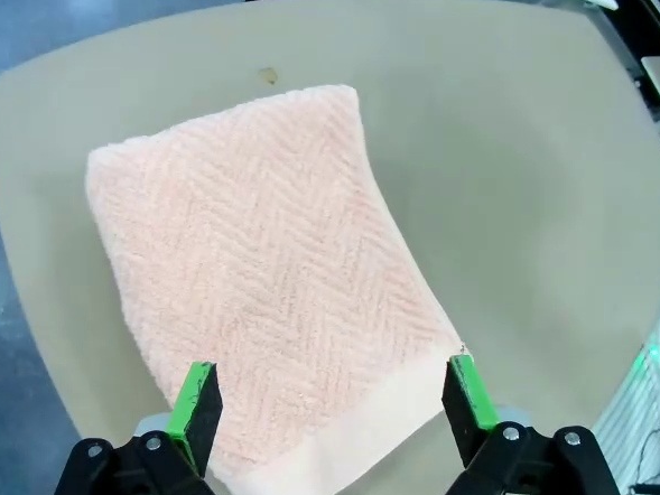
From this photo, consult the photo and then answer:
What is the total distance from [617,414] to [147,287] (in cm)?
85.3

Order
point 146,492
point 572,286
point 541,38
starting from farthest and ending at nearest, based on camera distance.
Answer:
point 541,38 → point 572,286 → point 146,492

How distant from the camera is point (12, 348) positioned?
87.8cm

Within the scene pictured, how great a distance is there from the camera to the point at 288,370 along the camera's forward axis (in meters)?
0.236

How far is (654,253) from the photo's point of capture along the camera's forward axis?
55.4 centimetres

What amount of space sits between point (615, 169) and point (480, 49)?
0.319 metres

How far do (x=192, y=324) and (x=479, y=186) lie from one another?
0.320 m

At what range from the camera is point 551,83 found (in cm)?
54.8

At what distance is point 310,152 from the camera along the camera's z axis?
262 mm

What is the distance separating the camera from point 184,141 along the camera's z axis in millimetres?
231

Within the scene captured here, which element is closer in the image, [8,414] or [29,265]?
[29,265]

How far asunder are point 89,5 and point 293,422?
1740 mm

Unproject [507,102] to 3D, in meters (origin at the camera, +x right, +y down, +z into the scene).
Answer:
(0.231, -0.191, 0.475)

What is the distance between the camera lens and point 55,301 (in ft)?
0.775

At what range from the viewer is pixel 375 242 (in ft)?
0.882

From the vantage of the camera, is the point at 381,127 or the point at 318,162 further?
the point at 381,127

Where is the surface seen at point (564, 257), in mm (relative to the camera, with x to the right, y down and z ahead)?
(284, 10, 438)

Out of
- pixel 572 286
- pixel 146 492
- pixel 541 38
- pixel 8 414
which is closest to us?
pixel 146 492

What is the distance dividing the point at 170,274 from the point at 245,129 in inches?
3.97

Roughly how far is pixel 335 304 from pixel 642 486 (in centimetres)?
91.0

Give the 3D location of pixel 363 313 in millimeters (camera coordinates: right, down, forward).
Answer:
(21, 42, 256)

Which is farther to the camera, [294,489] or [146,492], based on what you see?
[294,489]

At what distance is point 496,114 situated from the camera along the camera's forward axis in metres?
0.457
